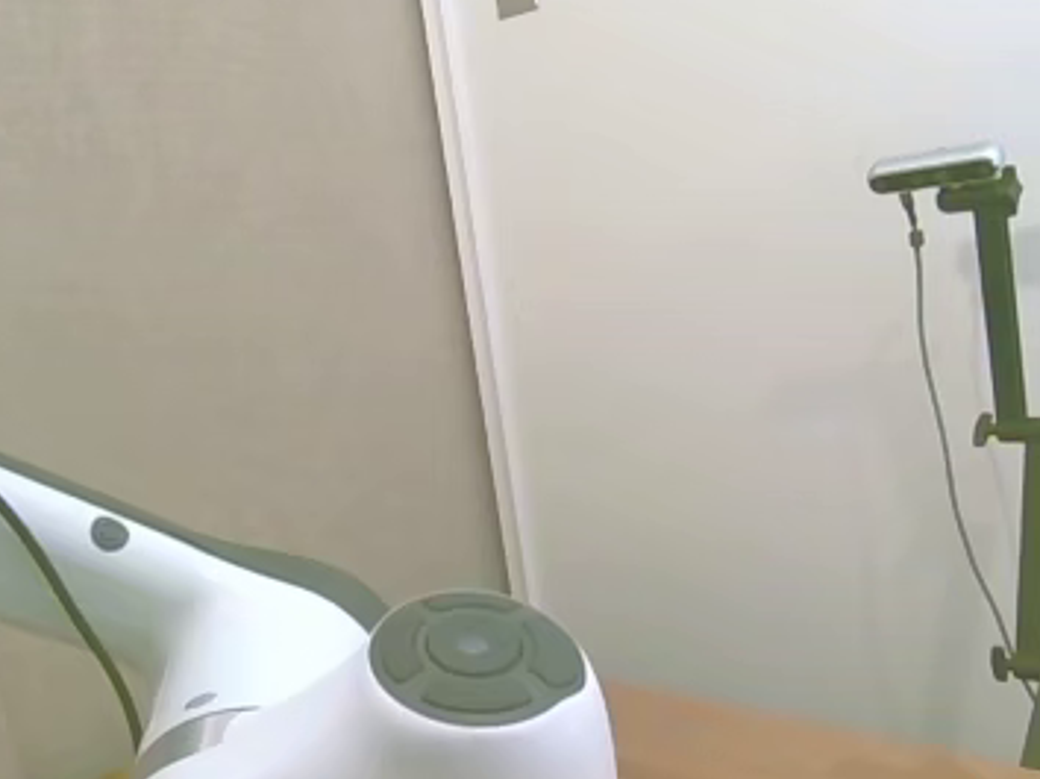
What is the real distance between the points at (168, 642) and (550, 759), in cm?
18.0
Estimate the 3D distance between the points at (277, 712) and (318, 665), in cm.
4.8
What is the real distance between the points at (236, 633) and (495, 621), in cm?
11.6
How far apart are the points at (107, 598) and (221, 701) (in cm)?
7.2
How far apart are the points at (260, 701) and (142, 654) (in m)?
0.08
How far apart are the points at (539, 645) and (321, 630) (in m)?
0.11
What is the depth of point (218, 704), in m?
0.41
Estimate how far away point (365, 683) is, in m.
0.37
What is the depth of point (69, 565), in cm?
43.3
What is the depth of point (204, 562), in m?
0.46
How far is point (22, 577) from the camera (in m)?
0.43
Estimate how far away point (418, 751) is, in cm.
36.2
